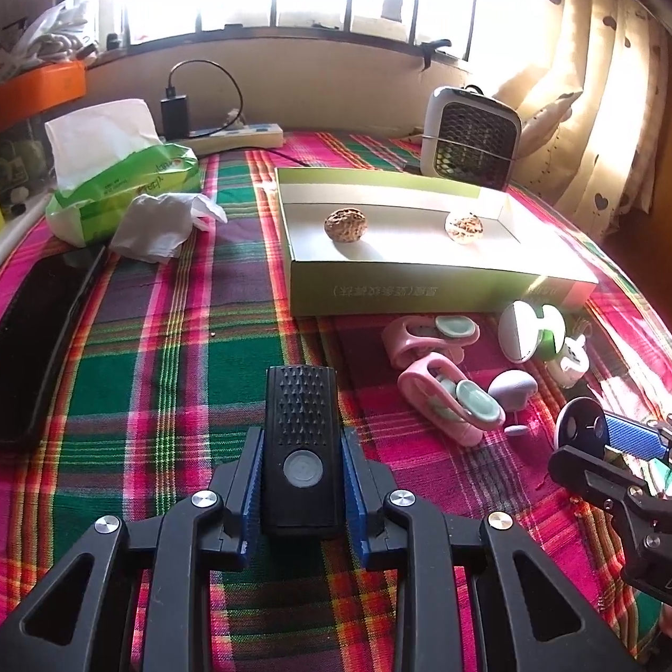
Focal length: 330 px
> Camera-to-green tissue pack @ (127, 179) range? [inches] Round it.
That's 9 in.
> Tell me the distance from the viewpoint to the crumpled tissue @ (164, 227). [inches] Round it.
Roughly 8 in from the viewpoint.
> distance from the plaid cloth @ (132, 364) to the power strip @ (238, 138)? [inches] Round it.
Around 15 in.
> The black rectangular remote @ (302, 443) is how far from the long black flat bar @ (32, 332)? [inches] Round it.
They're about 7 in apart.
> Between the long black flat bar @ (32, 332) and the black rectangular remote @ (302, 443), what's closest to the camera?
The black rectangular remote is closer to the camera.
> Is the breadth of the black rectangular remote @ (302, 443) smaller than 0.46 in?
no
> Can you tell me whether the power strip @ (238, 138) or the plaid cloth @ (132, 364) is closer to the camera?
Looks like the plaid cloth.
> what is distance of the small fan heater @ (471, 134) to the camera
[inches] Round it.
I'd say 10 in.
